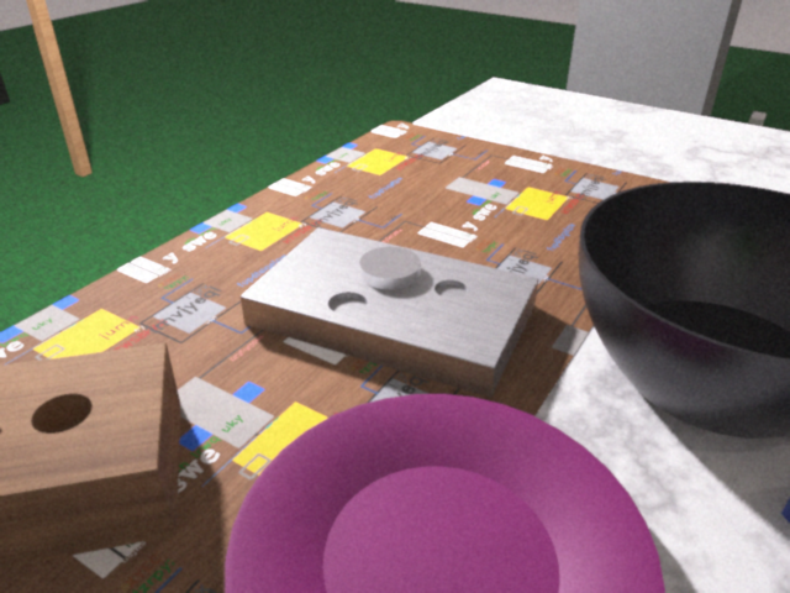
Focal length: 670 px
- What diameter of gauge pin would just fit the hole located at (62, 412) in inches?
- about 1.0 in
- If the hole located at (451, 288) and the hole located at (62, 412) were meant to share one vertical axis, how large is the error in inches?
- about 8.6 in
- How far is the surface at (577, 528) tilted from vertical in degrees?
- about 66°
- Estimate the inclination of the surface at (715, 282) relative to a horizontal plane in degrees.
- about 56°
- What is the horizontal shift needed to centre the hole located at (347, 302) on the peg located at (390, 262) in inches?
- about 1.6 in
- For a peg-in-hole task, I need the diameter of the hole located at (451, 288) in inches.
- about 0.8 in
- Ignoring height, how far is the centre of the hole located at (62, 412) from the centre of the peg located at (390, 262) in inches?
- about 7.9 in
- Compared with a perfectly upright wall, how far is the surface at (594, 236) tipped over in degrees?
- about 11°
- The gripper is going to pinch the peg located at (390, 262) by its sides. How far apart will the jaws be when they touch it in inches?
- about 1.5 in
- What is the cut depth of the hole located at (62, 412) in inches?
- about 0.6 in
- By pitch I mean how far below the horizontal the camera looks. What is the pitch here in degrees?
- about 34°
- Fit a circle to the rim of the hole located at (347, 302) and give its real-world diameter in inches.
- about 0.9 in
